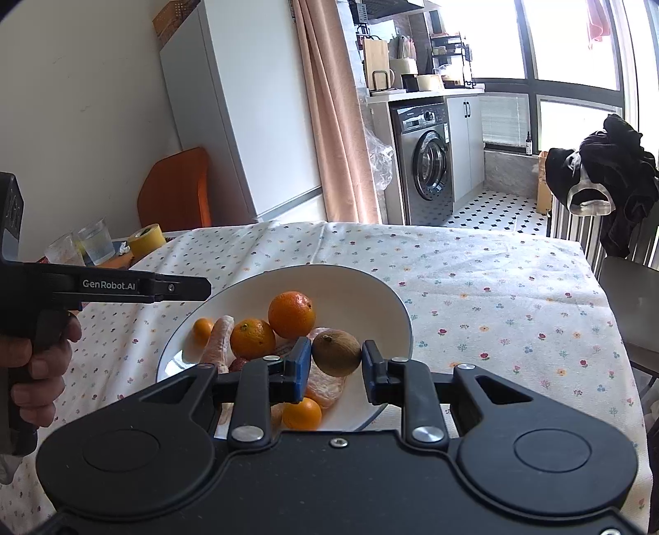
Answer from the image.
1. I'd like the distance from the camera to the point at [420, 58]. Give it in cm. Reply in plain English.
It's about 215.7 centimeters away.
2. Taking the point at [524, 359] as the reference, how far behind it is the point at [274, 214] in depth (cm)? Reply in plain English.
Roughly 89.8 centimeters farther from the camera.
3. The point at [395, 161] is how far from the camera (cm)? Reply in plain English.
Depth: 152.7 centimeters.
4. Tell me the depth offset from the point at [394, 338] to the point at [307, 182]. Give it in cm. Reply in plain English.
About 97.4 centimeters.
